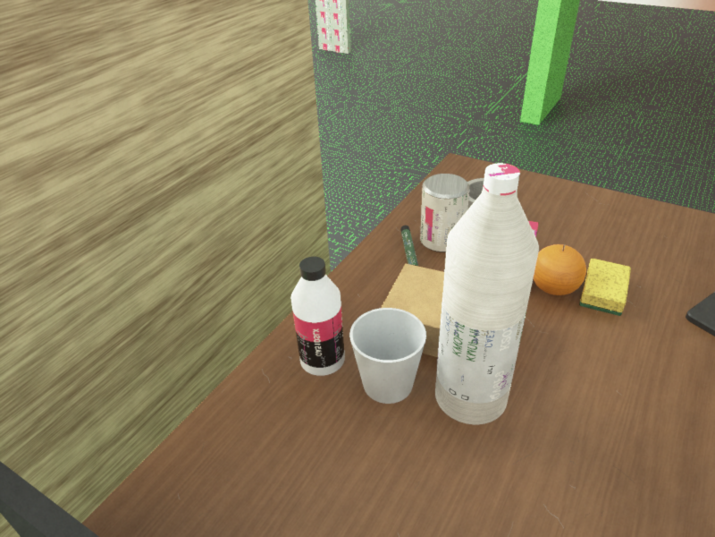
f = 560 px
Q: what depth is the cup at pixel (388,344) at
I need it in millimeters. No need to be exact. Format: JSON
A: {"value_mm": 715}
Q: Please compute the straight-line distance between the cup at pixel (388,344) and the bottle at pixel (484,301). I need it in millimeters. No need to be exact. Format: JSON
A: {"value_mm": 205}
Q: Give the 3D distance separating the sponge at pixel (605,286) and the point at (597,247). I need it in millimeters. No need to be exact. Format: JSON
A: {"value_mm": 138}
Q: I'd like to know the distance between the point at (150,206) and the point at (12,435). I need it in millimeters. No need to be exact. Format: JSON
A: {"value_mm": 427}
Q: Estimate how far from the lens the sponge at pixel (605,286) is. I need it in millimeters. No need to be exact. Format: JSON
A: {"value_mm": 802}
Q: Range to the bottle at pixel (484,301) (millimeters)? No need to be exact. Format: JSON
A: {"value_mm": 540}
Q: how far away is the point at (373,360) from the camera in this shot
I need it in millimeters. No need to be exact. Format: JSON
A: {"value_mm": 626}
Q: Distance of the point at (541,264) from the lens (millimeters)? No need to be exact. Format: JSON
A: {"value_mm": 804}
